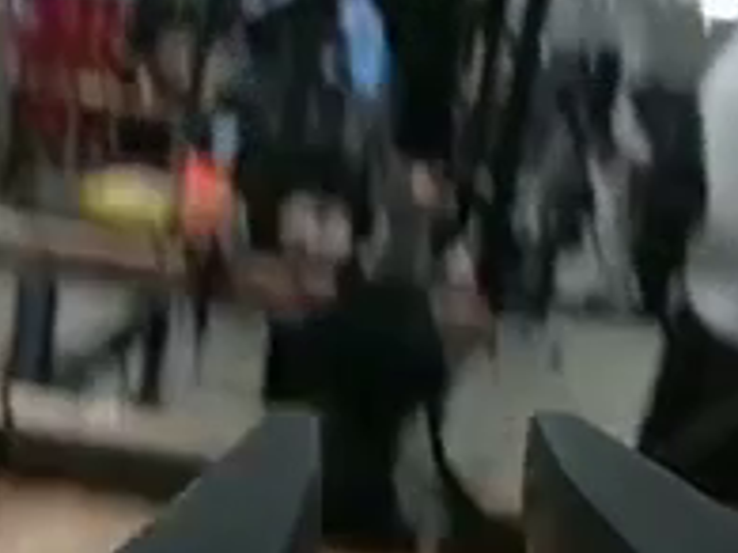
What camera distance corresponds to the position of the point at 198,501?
8.5 cm

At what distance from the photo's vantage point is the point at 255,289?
1770mm

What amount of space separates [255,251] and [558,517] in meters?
1.863

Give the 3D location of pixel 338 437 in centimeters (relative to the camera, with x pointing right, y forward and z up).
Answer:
(-2.1, 80.8, -10.5)

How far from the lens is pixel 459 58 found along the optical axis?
66.6cm

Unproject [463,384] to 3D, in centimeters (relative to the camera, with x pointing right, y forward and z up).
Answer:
(6.1, 81.1, -7.1)

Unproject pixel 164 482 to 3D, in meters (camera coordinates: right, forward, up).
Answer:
(-0.136, 0.811, -0.136)

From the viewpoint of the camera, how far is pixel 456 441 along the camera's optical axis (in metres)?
0.816

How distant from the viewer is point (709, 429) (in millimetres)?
804

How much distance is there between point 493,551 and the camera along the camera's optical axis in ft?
2.600

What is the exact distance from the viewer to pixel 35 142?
5352 mm

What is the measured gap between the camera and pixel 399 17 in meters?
0.664

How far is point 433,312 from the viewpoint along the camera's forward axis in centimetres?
78.5
